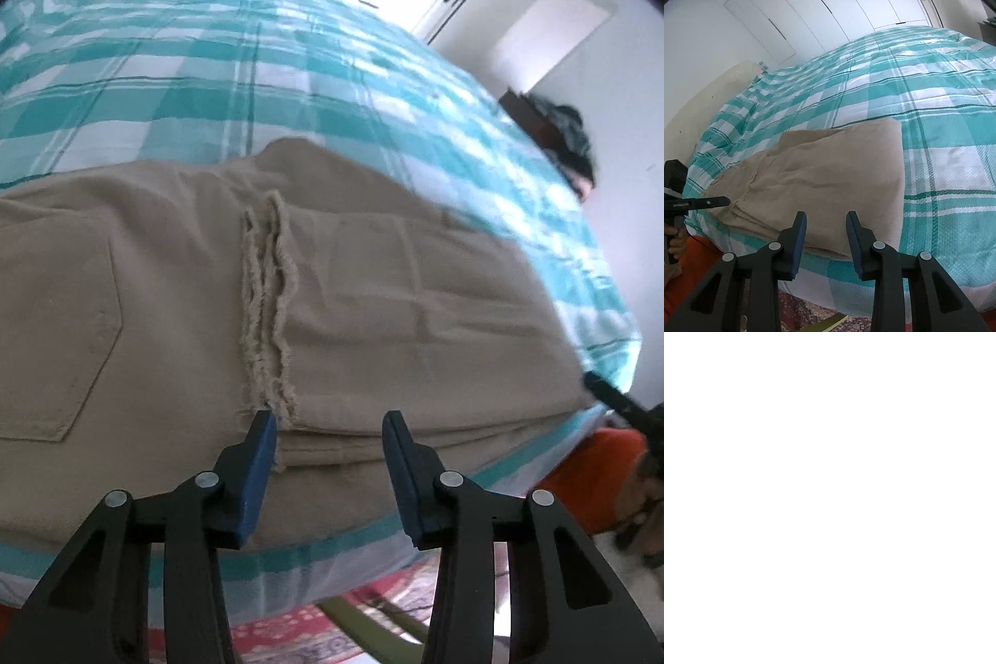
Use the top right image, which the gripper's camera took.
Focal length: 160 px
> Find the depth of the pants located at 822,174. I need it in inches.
8.1 inches.
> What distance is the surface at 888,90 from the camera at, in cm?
32.2 centimeters.
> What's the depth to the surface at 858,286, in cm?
10.9 centimeters.
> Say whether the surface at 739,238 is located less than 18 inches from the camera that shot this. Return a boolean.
True
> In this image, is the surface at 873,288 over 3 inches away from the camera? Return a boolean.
True
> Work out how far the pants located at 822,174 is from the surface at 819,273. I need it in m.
0.122 meters.
